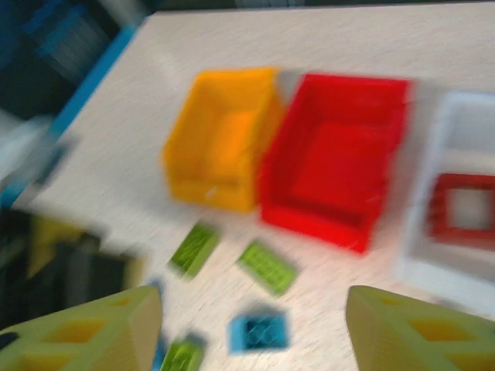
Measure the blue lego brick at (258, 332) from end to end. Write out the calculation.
True size ≈ 5.9 cm
Endpoints: (229, 335), (286, 330)
Apparent size = √((286 - 229)² + (335 - 330)²) = 57 px
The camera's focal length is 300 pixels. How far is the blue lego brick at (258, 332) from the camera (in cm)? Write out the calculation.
Distance = focal length × true size / apparent size = 300 × 5.9 / 57 = 31.1 cm
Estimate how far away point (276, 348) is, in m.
0.299
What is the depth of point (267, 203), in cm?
33.0
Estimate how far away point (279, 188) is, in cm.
35.0
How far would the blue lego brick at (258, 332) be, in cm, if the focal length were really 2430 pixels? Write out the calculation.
Distance = focal length × true size / apparent size = 2430 × 5.9 / 57 = 251.5 cm
